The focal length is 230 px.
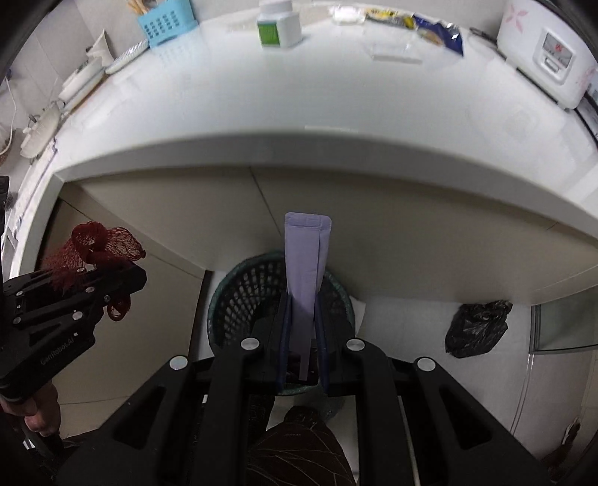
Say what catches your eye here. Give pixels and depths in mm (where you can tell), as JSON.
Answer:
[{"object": "black bag", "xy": [475, 329], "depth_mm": 675}, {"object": "clear plastic bag", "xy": [392, 52]}, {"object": "blue utensil holder", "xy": [168, 22]}, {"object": "rice cooker", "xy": [545, 52]}, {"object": "white counter", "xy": [299, 111], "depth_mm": 147}, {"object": "white pill bottle", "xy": [278, 24]}]

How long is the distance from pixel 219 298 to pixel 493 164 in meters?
0.465

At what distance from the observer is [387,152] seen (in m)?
0.140

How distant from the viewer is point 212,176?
0.237 meters

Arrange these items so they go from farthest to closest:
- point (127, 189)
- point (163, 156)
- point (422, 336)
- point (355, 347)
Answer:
point (422, 336), point (127, 189), point (163, 156), point (355, 347)

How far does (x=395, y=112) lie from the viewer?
0.461 ft

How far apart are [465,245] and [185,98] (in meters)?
0.394

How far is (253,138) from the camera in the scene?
15.0 centimetres

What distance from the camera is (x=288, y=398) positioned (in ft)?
2.465

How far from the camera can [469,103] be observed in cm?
14.4

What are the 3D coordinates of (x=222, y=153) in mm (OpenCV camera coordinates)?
(-66, -73, 168)

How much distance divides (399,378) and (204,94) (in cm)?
25.7

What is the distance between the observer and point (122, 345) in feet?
1.509

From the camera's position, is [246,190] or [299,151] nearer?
[299,151]

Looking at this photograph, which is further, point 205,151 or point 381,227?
point 381,227

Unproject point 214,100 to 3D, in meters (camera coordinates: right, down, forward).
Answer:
(-0.081, -0.129, 0.167)

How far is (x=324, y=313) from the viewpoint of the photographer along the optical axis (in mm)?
102

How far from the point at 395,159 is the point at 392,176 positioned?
0.064 ft
